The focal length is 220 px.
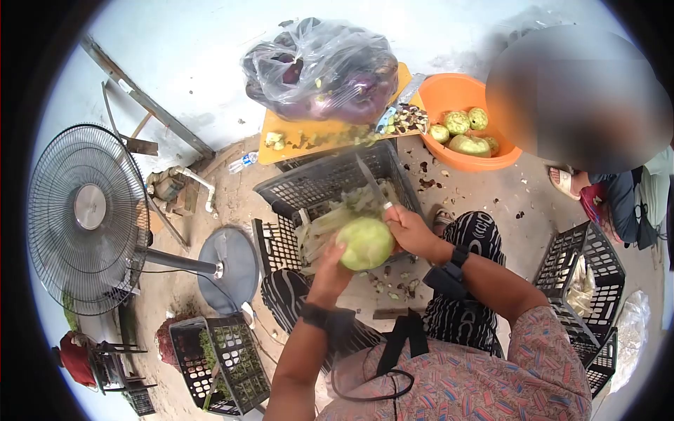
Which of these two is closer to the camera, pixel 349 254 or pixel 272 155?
pixel 349 254

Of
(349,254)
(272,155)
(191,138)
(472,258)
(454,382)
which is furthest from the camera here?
(191,138)

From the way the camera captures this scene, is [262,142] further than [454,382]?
Yes

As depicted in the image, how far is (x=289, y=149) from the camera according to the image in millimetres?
671

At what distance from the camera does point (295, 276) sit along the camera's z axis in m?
0.446

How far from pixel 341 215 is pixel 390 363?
59.9 cm

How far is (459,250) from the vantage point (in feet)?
1.044

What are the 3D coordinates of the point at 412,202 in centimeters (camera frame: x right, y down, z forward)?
(22.3, -8.1, 82.8)

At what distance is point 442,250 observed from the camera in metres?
0.330

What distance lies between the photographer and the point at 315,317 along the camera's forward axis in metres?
0.351

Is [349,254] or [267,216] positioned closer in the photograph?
[349,254]

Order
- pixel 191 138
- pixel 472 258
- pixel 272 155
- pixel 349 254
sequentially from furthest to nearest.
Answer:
pixel 191 138, pixel 272 155, pixel 349 254, pixel 472 258

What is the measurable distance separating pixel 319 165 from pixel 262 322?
27.08 inches

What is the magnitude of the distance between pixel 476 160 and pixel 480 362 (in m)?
0.619

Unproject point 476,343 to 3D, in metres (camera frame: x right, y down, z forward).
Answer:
(0.231, 0.231, 0.318)

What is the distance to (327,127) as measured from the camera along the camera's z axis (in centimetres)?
66.7

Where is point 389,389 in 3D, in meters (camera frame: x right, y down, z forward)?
(0.043, 0.218, 0.218)

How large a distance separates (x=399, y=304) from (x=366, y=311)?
5.00 inches

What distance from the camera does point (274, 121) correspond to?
719 mm

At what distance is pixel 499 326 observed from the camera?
0.338 metres

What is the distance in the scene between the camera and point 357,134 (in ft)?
2.030

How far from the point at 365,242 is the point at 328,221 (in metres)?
0.466

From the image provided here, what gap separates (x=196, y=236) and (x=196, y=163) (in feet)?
1.731
